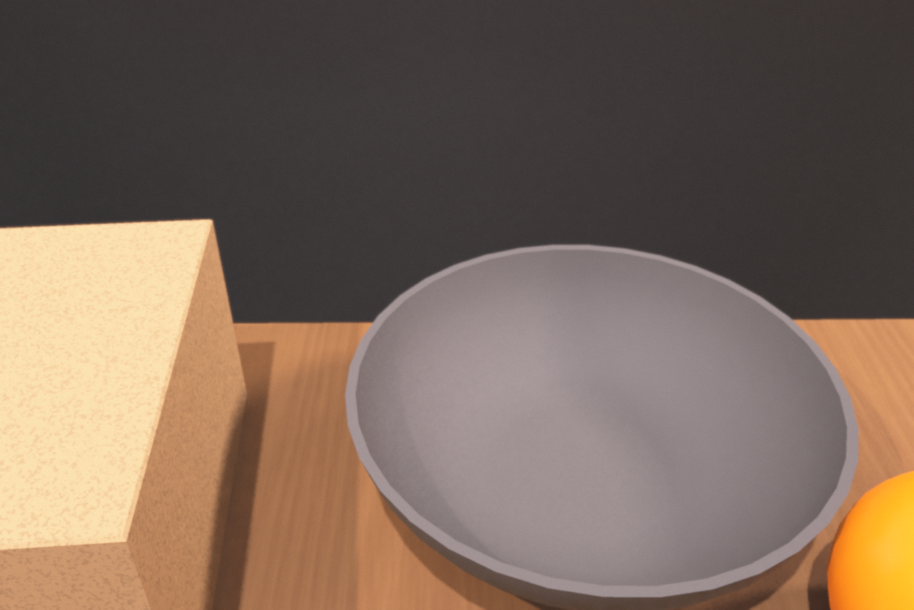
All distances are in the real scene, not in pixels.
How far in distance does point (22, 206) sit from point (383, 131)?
0.265 metres

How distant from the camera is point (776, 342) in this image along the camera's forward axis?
284 millimetres

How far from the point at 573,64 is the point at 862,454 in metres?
0.343

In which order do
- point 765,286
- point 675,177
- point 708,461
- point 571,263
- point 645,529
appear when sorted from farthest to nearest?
point 765,286 → point 675,177 → point 571,263 → point 708,461 → point 645,529

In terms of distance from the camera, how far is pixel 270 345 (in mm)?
337

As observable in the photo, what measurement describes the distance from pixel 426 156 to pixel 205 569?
0.403 m

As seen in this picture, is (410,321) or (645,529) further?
(410,321)

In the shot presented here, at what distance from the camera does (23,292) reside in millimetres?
239

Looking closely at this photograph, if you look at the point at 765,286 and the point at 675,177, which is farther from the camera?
the point at 765,286

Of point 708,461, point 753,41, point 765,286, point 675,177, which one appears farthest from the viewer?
point 765,286

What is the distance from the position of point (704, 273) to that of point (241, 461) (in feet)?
0.554

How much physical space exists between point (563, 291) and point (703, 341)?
5.2 centimetres

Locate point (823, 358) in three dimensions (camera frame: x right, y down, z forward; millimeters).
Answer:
(112, 16, 267)

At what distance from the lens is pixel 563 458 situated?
0.934 feet

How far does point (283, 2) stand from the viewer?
1.756 feet

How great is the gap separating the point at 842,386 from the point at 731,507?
0.048m

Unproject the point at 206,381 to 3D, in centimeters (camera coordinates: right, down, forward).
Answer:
(-7.2, 2.2, 25.1)

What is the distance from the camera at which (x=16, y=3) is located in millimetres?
534

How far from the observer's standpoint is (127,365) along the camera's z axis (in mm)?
215

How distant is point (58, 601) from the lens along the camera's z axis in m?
0.184

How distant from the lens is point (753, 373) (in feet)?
0.948

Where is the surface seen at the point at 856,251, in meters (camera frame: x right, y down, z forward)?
(0.296, -0.039, 0.650)
